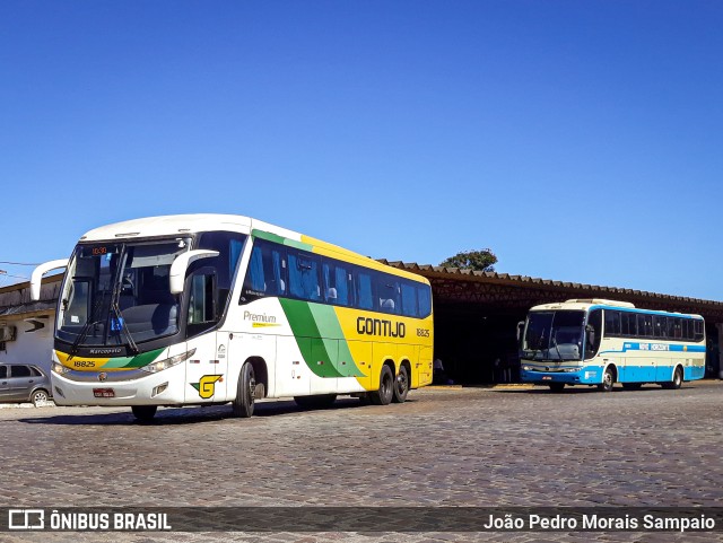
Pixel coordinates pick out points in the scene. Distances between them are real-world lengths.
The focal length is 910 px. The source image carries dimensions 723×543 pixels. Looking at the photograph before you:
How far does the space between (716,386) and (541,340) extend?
15371 mm

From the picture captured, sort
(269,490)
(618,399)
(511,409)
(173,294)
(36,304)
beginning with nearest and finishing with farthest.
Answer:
(269,490)
(173,294)
(511,409)
(618,399)
(36,304)

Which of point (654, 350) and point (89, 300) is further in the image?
point (654, 350)

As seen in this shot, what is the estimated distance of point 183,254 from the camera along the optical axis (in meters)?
13.9

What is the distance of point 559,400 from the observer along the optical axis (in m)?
24.9

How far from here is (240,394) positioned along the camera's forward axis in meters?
15.8

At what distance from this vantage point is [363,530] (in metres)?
6.07

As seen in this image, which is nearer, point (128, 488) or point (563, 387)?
point (128, 488)

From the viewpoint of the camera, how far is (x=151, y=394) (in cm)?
1423

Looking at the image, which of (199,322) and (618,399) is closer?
(199,322)

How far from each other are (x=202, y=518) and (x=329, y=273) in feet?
42.4

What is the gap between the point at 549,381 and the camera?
102 feet

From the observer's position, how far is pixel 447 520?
638cm

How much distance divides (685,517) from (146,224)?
441 inches

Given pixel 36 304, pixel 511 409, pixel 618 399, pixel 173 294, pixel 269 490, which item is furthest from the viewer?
pixel 36 304

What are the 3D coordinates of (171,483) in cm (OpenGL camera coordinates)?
(-170, -189, -812)

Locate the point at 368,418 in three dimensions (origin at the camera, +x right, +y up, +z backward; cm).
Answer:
(13, -267, -1653)

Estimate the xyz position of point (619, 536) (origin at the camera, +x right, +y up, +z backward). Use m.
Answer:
(1.66, -1.70, -5.84)

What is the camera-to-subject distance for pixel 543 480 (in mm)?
8234

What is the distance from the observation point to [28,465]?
31.2 feet

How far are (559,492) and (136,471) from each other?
4126mm

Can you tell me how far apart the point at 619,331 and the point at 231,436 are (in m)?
22.9

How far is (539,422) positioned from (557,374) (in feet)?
54.0
